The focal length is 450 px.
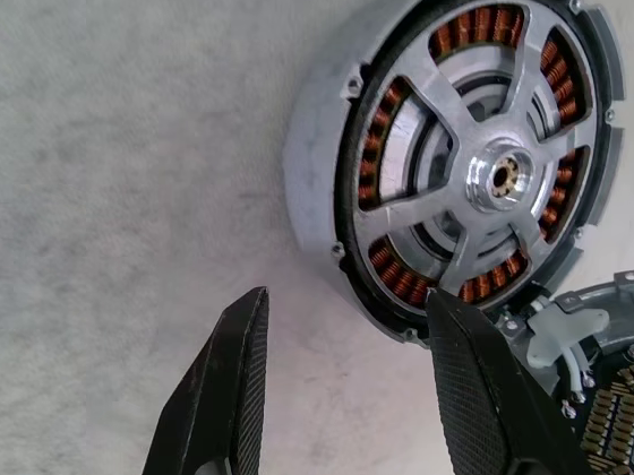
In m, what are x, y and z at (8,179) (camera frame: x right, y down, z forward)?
(-0.070, -0.013, 0.097)

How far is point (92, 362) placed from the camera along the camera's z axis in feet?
0.38

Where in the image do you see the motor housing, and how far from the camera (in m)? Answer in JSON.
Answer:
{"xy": [327, 183], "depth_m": 0.113}

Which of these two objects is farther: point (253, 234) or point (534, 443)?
point (253, 234)

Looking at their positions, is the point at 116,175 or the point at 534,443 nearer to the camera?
the point at 534,443

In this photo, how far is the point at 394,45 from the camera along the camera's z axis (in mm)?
110

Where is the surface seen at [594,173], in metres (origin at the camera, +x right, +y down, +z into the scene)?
(0.088, -0.020, 0.143)

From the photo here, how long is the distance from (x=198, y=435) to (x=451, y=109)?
89mm

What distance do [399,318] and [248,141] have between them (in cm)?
6.4

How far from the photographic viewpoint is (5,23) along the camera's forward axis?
9.0 centimetres

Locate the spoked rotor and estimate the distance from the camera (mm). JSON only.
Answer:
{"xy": [485, 171], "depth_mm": 115}

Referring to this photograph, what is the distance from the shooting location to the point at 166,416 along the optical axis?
6.4 cm

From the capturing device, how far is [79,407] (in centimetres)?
11.8

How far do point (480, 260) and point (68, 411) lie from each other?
0.407 ft

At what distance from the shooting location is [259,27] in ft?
0.38

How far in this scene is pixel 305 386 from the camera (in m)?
0.15

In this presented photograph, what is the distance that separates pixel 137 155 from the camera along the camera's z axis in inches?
4.31

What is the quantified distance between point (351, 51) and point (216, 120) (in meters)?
0.04
